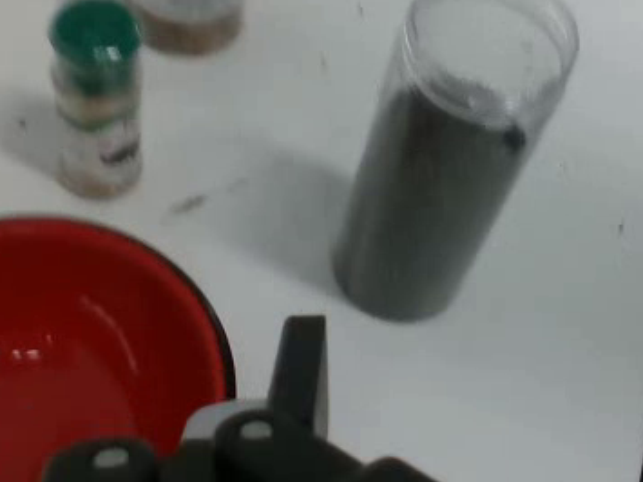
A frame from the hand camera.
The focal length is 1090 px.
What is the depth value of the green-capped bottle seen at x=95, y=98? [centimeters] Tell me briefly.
In this image, the depth of the green-capped bottle seen at x=95, y=98 is roughly 46.2 cm.

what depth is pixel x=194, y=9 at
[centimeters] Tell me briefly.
Relative to the camera, pixel x=194, y=9 sits at a depth of 54.5 cm.

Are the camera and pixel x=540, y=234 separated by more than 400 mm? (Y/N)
Y.

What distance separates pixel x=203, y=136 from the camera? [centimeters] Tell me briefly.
Looking through the camera, pixel x=203, y=136 is about 55.4 cm away.

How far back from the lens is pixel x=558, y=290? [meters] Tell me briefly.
From where the picture was taken, pixel x=558, y=290 is about 0.533 m away.

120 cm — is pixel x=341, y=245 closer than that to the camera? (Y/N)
Y.

